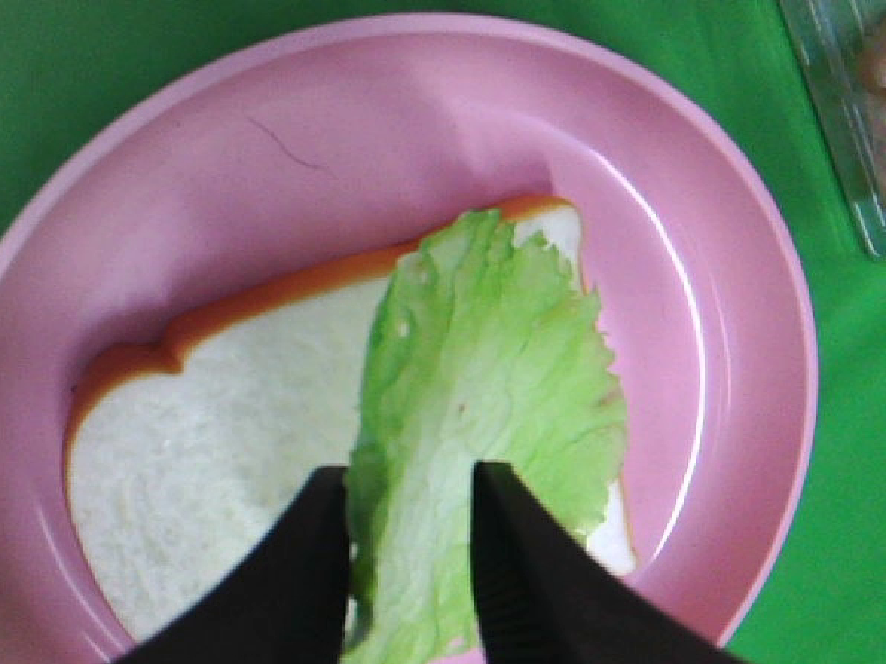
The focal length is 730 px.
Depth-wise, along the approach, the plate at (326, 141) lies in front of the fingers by seven centimetres.
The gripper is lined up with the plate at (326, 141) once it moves two centimetres to the left and five centimetres up.
